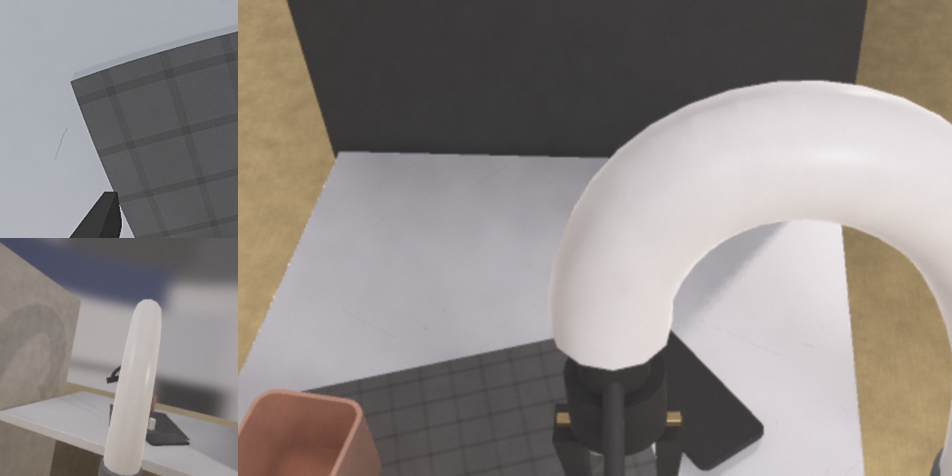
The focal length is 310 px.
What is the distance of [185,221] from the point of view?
16.4 cm

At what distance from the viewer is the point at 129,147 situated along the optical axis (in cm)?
15.7

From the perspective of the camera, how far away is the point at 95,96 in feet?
0.500

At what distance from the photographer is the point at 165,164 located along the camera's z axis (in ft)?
0.511

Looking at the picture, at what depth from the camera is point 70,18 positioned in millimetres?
146

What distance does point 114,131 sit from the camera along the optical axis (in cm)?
15.6

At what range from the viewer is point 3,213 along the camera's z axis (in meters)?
0.193

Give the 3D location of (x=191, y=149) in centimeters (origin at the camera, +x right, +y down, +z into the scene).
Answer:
(3.6, 1.5, 15.0)

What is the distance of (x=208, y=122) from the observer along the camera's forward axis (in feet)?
0.474

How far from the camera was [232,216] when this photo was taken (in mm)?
157
